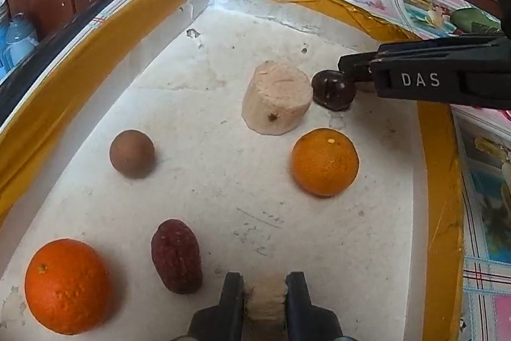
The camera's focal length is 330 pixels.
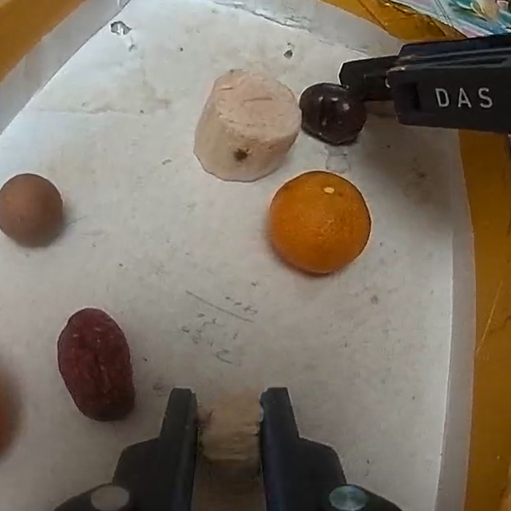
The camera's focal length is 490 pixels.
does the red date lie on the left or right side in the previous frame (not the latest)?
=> Left.
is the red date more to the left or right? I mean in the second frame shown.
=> Left.
